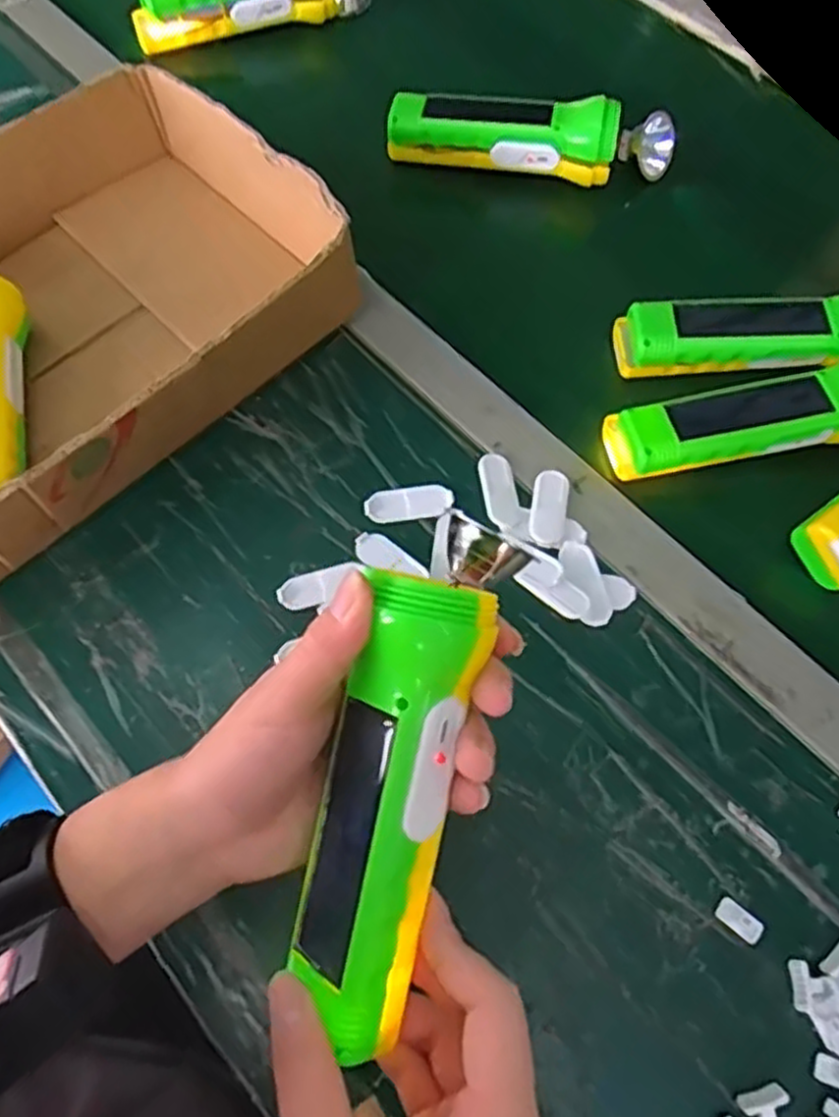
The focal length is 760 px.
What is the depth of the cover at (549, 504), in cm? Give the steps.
Edge pixels: (553, 470), (544, 547)
Real size ≈ 4.5 cm
Size in the image = sqrt((553 - 544)^2 + (547 - 470)^2) = 78 px
Depth = focal length * real size / size in the image = 760 * 4.5 / 78 = 43.8 cm
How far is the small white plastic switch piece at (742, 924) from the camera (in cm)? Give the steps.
Edge pixels: (717, 904), (761, 939)
Real size ≈ 2.6 cm
Size in the image = sqrt((761 - 717)^2 + (939 - 904)^2) = 56 px
Depth = focal length * real size / size in the image = 760 * 2.6 / 56 = 35.3 cm
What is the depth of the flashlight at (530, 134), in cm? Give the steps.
Edge pixels: (385, 138), (676, 143)
Real size ≈ 21.3 cm
Size in the image = sqrt((676 - 385)^2 + (143 - 138)^2) = 291 px
Depth = focal length * real size / size in the image = 760 * 21.3 / 291 = 55.6 cm
